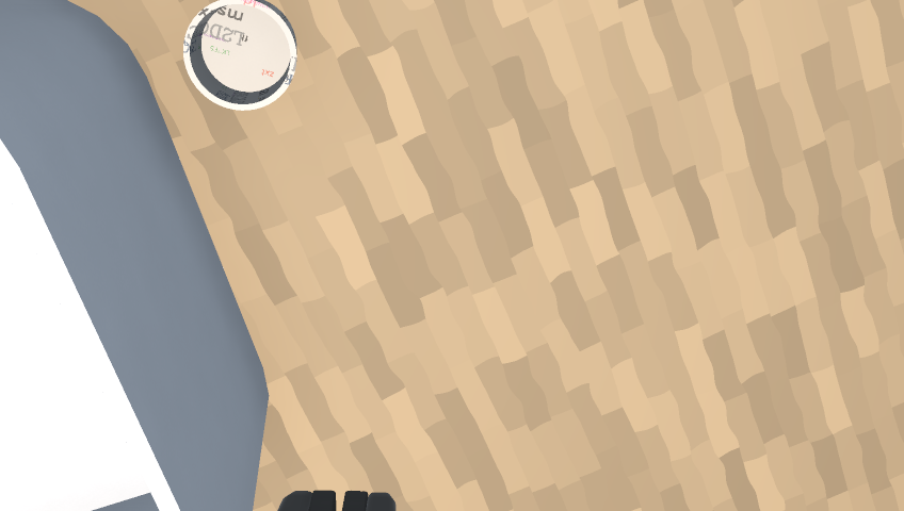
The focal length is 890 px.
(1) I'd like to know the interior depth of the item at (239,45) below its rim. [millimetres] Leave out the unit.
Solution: 23
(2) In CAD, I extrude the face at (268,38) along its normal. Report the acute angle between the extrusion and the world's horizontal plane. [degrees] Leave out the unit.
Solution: 90
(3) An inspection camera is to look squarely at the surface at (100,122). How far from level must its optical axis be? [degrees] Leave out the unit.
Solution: 0
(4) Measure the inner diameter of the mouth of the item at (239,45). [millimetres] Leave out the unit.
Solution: 34
